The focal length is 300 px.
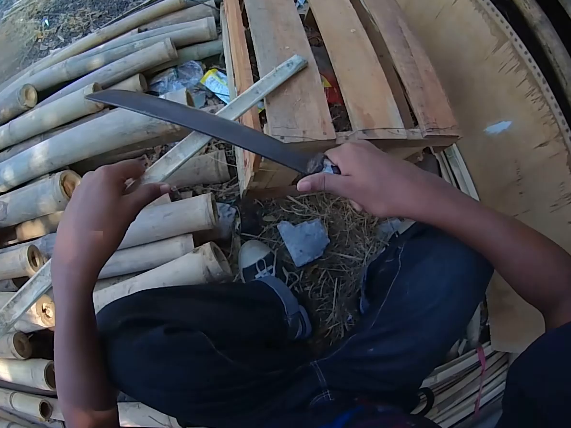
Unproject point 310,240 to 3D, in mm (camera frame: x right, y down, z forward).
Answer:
(59, 62, 694)

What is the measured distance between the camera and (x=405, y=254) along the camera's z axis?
0.360 metres

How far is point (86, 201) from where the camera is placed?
211 mm

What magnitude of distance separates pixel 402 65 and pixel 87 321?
569 millimetres

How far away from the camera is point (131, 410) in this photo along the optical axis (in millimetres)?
413

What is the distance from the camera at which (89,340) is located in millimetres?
217

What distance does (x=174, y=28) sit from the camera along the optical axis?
713mm

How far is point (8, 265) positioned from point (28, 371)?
9.74 inches

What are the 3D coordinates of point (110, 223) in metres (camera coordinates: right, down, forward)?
(-0.148, 0.011, 0.221)

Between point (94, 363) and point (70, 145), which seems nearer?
point (94, 363)

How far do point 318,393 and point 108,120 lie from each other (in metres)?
0.635

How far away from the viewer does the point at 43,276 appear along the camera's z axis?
0.733 ft

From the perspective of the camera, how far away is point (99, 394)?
9.01 inches

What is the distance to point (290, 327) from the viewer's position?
0.560 metres

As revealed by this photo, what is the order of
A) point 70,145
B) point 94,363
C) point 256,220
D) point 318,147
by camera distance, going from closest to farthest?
point 94,363
point 318,147
point 70,145
point 256,220

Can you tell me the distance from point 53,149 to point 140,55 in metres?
0.391

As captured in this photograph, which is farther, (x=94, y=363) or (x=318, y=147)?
(x=318, y=147)

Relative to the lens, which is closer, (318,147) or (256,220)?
(318,147)

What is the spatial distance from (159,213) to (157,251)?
8.2 centimetres

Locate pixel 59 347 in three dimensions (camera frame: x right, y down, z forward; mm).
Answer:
(-219, 144, 211)

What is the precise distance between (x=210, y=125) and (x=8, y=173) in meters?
0.609

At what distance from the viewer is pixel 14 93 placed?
0.593 metres

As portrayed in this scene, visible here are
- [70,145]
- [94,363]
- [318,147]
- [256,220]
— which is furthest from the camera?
[256,220]
